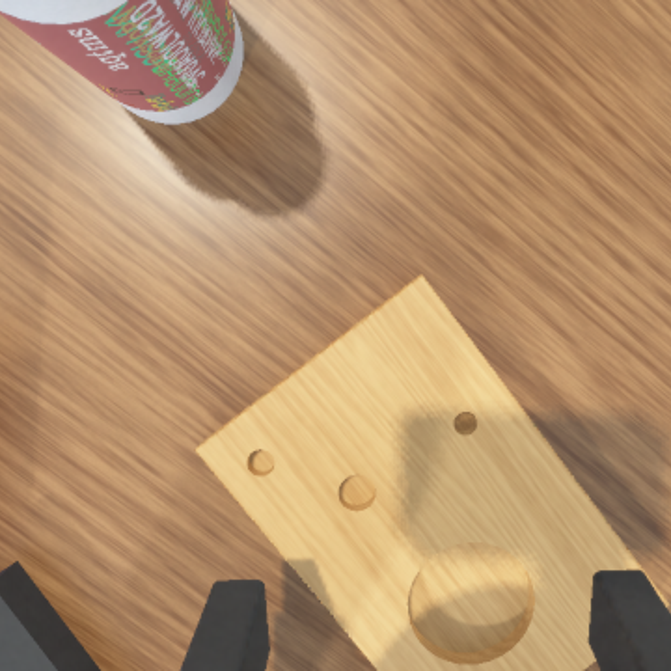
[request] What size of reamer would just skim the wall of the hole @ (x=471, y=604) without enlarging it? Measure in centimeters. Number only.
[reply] 4.0
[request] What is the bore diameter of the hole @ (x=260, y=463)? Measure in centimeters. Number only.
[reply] 0.8
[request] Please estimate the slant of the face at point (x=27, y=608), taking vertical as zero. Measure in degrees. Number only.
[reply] 0
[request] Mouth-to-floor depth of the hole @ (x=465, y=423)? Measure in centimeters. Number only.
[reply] 0.5
